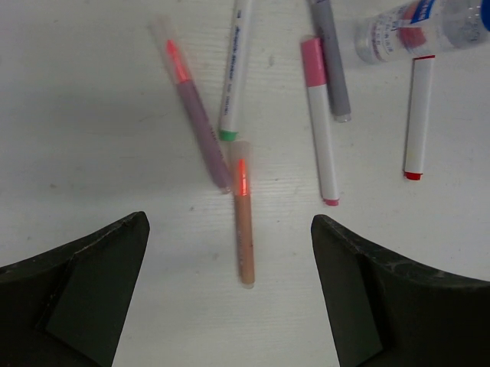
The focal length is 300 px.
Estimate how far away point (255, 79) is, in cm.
20.6
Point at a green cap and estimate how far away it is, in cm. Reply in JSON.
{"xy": [225, 135], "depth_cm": 20.7}
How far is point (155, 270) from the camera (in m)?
0.232
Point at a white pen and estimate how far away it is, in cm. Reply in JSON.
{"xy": [235, 78], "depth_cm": 19.8}
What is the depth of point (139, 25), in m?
0.184
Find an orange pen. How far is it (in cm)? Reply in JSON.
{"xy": [239, 148], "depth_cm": 21.5}
